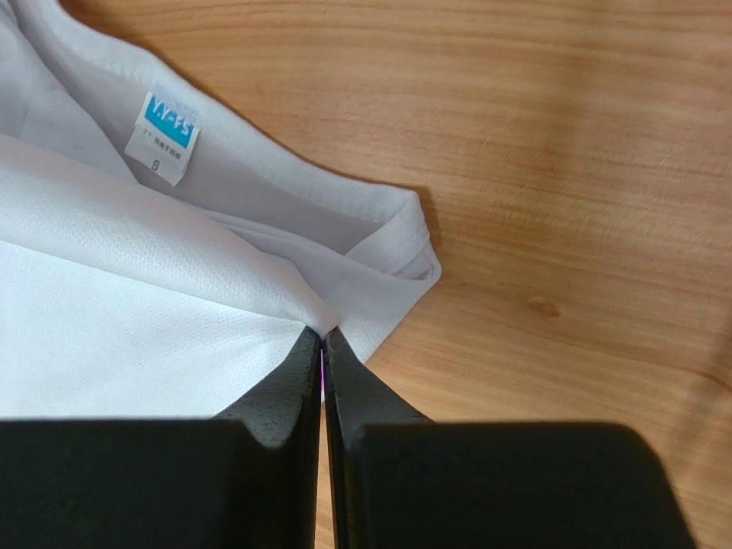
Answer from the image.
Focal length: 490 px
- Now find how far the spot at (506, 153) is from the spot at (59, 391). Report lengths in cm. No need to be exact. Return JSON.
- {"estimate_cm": 22}
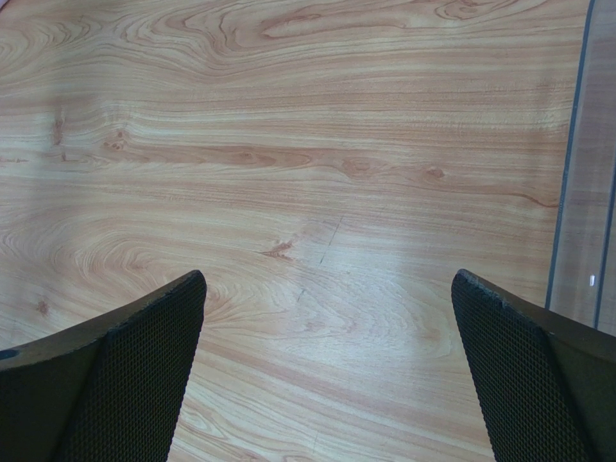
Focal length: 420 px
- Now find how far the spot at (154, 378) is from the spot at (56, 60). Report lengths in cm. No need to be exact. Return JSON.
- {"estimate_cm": 43}
